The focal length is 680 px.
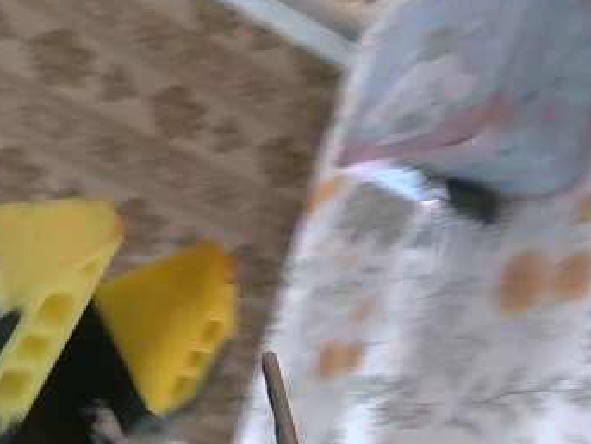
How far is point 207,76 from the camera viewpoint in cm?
80.7

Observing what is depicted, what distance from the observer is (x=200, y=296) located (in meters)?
0.237

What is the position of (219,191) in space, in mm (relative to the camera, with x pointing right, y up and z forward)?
(-87, 34, 787)

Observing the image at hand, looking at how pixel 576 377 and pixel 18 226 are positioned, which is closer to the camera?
pixel 18 226

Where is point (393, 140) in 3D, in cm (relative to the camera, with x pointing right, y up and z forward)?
(6.3, 5.1, 43.2)

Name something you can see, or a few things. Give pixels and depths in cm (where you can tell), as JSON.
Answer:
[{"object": "unheld padlock", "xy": [467, 198], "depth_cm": 41.5}, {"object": "key", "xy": [288, 431]}]

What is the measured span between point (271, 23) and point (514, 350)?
1.959ft

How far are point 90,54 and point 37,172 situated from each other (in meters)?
0.146

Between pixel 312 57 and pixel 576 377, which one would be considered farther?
pixel 312 57

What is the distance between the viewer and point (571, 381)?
32.0 cm

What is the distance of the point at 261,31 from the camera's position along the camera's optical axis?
2.778 ft

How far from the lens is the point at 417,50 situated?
0.450 m

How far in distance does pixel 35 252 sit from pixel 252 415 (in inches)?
20.22

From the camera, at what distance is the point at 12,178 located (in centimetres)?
69.4

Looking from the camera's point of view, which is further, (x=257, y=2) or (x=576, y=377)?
(x=257, y=2)

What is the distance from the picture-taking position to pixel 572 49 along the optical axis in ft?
1.191

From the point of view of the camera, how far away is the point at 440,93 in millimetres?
397

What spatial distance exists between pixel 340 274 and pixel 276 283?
20.8 cm
